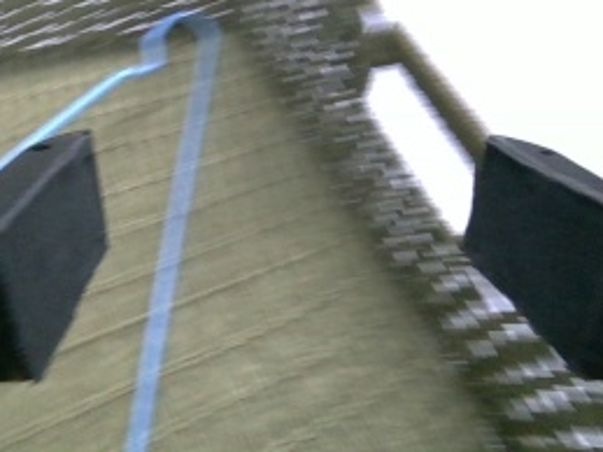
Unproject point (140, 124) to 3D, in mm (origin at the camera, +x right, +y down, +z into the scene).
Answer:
(-93, -59, 284)

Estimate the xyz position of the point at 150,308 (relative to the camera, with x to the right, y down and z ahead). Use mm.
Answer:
(-71, 39, 234)

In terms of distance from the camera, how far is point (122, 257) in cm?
24.3

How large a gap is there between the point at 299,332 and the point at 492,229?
0.158m

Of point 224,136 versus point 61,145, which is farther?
point 224,136

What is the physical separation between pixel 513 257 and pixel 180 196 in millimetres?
200

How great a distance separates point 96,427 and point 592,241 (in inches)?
7.72

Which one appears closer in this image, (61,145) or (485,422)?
(61,145)

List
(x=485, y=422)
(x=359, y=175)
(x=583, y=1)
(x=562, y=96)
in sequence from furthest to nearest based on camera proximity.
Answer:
(x=583, y=1) > (x=562, y=96) > (x=359, y=175) > (x=485, y=422)

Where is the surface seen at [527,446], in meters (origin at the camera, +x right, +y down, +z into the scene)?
(0.101, 0.099, 0.238)

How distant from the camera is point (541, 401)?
224 millimetres

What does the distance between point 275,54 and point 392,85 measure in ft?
0.300

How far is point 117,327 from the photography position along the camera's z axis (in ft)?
0.741

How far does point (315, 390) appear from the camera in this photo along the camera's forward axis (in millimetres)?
236

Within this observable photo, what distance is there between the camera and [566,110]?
39.0 centimetres

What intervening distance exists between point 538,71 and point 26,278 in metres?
0.423

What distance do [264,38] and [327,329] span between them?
18.5 cm

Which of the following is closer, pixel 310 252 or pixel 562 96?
pixel 310 252

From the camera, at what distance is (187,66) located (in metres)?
0.314

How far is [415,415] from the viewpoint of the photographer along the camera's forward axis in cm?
24.3

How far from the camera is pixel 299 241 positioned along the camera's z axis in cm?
27.3

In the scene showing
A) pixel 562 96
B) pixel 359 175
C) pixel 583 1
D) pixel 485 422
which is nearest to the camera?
pixel 485 422

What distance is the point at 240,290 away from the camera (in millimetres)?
251
